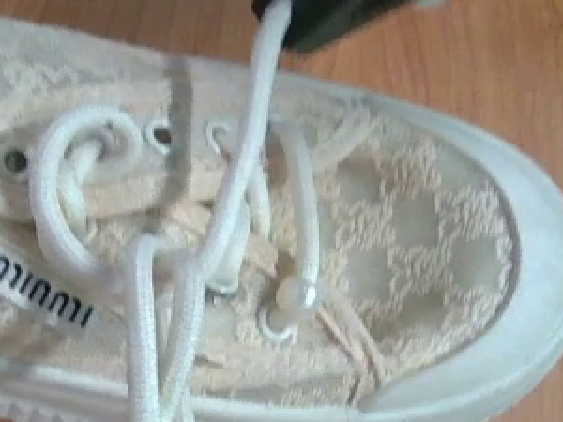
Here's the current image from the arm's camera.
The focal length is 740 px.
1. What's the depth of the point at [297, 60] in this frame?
10 in
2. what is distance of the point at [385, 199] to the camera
8 in
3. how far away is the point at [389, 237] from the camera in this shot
7 in
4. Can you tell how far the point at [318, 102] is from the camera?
7 in
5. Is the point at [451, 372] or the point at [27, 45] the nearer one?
The point at [27, 45]
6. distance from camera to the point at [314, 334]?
6 in
